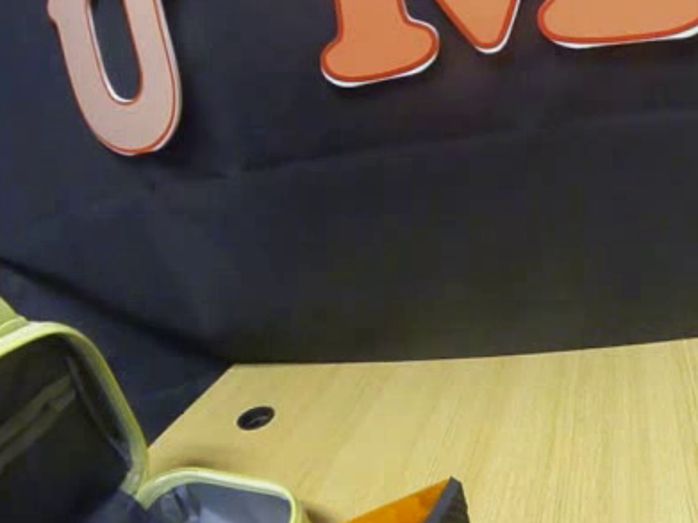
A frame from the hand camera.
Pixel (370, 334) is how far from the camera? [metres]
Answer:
about 0.706 metres
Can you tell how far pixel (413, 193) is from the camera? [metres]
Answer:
about 0.569 metres
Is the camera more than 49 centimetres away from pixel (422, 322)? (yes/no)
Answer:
yes
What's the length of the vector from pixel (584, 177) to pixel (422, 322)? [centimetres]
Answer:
about 27.7 centimetres
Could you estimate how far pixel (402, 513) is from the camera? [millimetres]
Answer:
about 135 millimetres
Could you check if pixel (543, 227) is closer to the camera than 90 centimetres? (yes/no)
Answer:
yes
